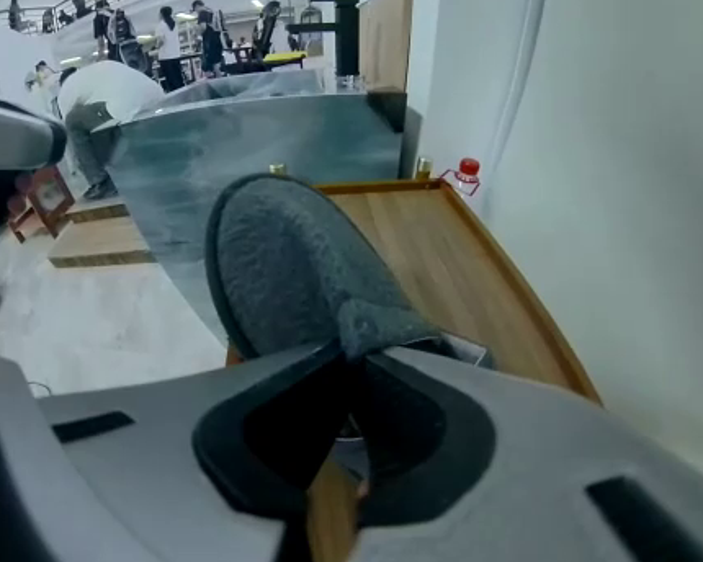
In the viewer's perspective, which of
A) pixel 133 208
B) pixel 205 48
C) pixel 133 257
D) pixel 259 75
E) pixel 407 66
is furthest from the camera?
pixel 205 48

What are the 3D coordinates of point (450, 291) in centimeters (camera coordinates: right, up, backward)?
(10.7, -1.4, -26.0)

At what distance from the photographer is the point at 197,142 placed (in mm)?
289

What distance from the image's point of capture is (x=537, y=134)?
0.916 ft

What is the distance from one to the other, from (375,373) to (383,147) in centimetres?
35.1

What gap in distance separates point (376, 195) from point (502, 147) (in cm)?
25.1

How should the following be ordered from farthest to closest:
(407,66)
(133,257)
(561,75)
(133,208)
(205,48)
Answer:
(205,48) → (133,257) → (133,208) → (407,66) → (561,75)

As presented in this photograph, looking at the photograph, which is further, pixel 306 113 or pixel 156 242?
pixel 156 242

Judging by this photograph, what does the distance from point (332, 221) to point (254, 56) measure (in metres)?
3.48

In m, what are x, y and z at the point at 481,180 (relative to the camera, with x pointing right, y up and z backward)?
(0.252, 0.182, -0.407)

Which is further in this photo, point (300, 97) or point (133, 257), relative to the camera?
point (133, 257)

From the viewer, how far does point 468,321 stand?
0.788 ft

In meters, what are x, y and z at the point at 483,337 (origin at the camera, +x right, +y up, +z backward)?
(0.127, -0.060, -0.230)

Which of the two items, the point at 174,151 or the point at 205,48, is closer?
the point at 174,151

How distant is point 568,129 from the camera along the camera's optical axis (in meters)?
0.23

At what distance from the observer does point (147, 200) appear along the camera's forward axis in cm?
34.6

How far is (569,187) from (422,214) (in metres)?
0.22

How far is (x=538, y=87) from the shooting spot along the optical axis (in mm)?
238

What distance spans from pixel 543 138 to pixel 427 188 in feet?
0.67

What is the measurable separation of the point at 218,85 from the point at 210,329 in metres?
0.76

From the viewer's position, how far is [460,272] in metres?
0.27

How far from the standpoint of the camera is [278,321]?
134mm

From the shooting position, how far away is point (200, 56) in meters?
2.77
